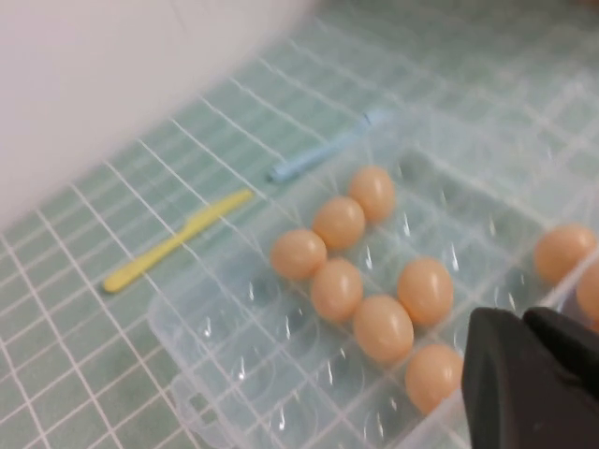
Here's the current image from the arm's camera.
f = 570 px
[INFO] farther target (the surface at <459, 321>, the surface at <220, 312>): The surface at <220, 312>
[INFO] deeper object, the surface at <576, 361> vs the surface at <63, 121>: The surface at <63, 121>
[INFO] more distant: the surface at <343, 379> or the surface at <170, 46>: The surface at <170, 46>
